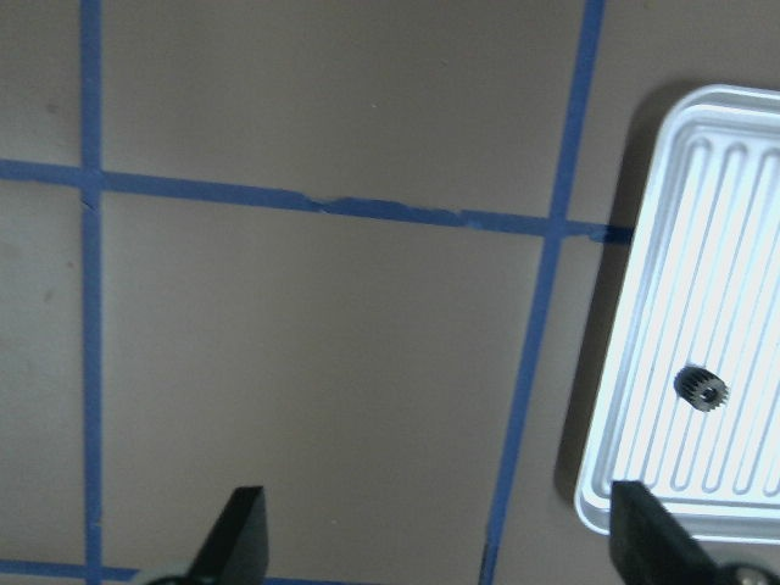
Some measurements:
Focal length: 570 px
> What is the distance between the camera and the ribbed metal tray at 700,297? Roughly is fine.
Roughly 0.32 metres.
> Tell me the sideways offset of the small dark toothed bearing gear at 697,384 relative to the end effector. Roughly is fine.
Something like 0.16 metres right.
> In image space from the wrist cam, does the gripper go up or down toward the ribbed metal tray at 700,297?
Head up to aim at the ribbed metal tray at 700,297.
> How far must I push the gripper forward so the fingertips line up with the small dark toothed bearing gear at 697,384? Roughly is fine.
0.16 metres in the pointing direction.
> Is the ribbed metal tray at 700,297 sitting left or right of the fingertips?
Right.
